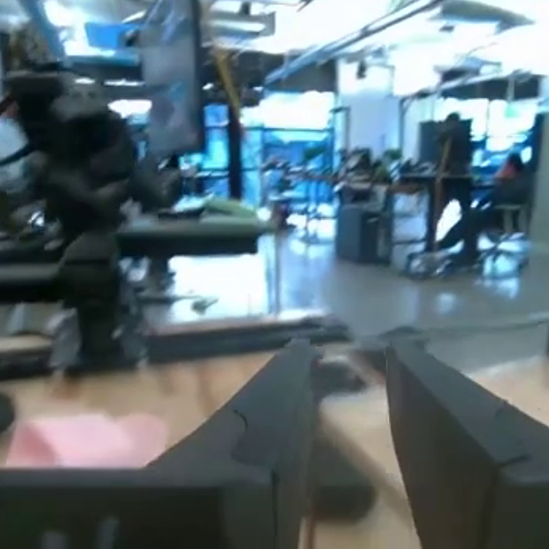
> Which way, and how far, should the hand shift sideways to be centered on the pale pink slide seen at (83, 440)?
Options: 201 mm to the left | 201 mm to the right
201 mm to the left
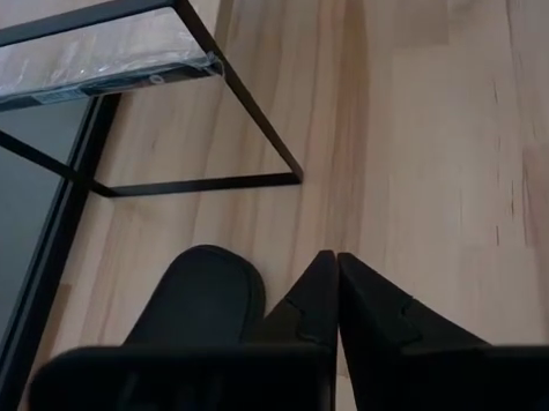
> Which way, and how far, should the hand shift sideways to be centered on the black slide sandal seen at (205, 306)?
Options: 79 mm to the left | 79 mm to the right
79 mm to the left
